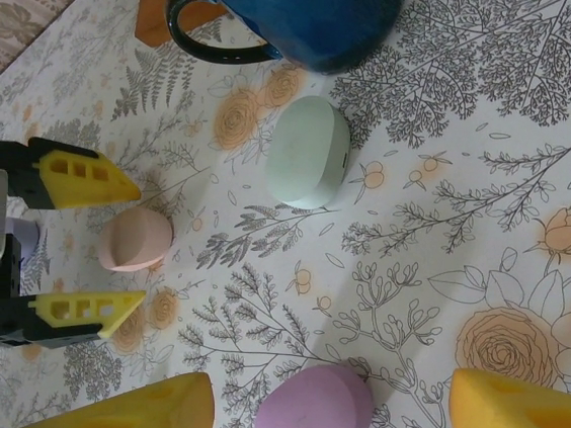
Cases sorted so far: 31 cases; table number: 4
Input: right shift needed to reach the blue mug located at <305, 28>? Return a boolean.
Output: false
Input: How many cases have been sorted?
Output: 31 cases
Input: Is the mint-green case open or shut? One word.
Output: Shut
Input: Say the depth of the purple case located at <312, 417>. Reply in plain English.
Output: The camera is separated from the purple case located at <312, 417> by 17 cm.
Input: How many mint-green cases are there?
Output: Just one
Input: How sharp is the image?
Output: It is slightly soft and grainy, but the objects are easy to make out.
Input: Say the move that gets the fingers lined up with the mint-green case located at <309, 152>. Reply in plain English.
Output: Lining the jaws up with the mint-green case located at <309, 152> requires a translation of 1 cm to the left and 3 cm up.
